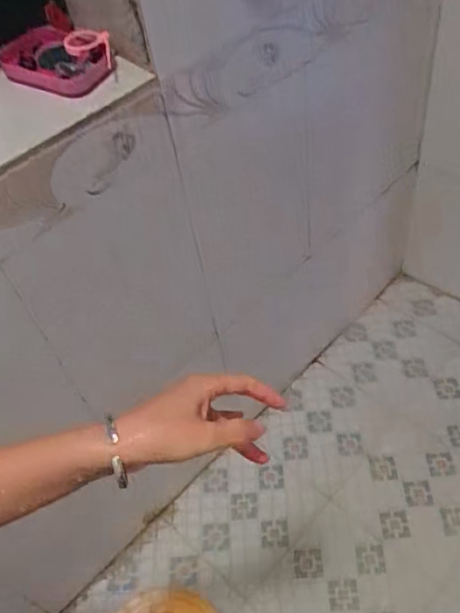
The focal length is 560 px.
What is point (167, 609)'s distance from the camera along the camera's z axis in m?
1.00

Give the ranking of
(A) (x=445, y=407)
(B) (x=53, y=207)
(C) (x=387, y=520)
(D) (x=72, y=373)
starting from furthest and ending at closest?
(A) (x=445, y=407)
(C) (x=387, y=520)
(D) (x=72, y=373)
(B) (x=53, y=207)

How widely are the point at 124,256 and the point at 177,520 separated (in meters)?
0.72

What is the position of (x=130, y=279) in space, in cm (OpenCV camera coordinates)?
(-15.6, -4.2, 89.1)

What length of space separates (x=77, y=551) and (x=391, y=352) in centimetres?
92.4

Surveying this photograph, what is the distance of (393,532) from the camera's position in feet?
4.04

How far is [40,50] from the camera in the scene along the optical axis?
2.471ft

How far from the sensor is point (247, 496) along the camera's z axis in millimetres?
1299

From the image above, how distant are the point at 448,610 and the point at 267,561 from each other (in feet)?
1.27

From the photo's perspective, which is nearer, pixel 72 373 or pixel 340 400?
pixel 72 373

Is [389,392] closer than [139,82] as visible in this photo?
No

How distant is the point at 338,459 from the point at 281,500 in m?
0.17

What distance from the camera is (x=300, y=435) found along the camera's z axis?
4.550 ft

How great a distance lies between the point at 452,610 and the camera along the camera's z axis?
112.1 centimetres

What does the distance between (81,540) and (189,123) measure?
85.7 cm

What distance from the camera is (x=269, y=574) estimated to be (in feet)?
3.98

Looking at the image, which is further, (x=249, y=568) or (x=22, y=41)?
(x=249, y=568)

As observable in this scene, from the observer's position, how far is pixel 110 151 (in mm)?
758

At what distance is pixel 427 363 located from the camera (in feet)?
4.87

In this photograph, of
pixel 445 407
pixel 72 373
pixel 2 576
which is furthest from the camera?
pixel 445 407

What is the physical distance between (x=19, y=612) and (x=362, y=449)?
2.703 feet

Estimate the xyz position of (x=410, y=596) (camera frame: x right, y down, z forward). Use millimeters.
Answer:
(381, 613, 1149)

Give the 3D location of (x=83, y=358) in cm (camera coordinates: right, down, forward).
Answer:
(-23.5, 8.5, 90.9)
